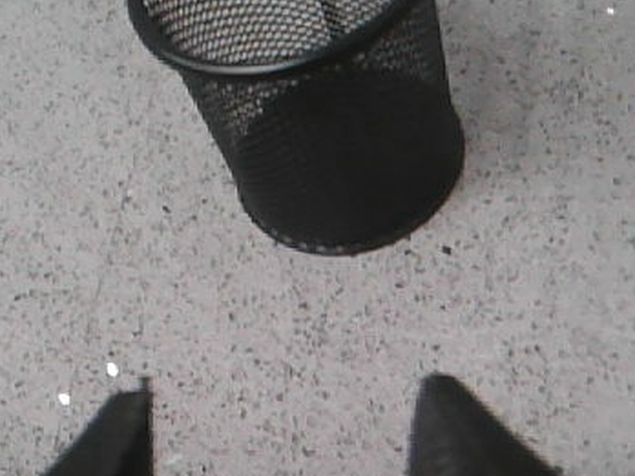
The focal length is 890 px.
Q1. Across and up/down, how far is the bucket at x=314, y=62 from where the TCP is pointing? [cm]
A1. 0.9 right, then 2.7 up

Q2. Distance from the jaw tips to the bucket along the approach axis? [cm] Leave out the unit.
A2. 11.8

